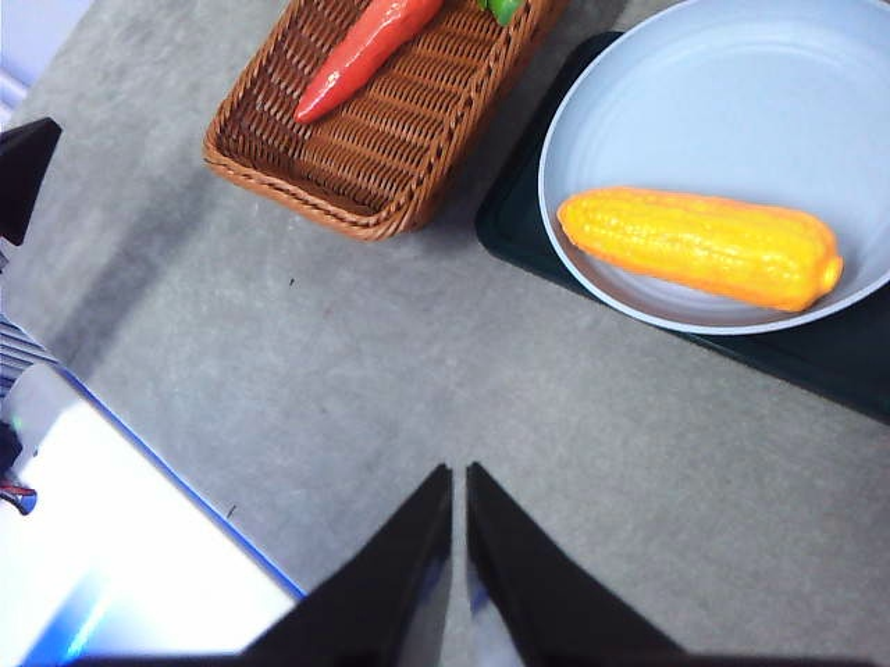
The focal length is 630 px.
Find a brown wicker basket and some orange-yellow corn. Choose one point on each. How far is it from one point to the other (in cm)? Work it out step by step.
Brown wicker basket: at (376, 153), depth ~ 43.7 cm
Orange-yellow corn: at (700, 246), depth ~ 29.0 cm
Offset in the image plane ~ 18.8 cm
Depth offset = 43.7 - 29.0 = 14.7 cm
Total distance = sqrt(offset in the image plane**2 + depth offset**2) = sqrt(18.8**2 + 14.7**2) = 23.9 cm
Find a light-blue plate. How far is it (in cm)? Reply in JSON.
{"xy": [723, 97], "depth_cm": 35.3}
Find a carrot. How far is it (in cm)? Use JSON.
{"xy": [365, 53], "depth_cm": 44.0}
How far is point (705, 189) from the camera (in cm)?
34.0
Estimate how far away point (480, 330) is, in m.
0.373
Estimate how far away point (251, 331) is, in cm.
44.5
